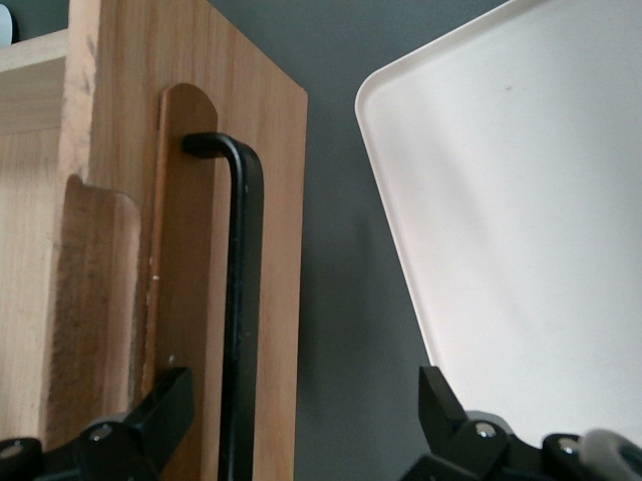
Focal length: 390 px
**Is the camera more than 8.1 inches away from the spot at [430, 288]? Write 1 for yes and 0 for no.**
1

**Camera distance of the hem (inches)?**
Can't see any hem.

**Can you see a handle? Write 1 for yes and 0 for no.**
1

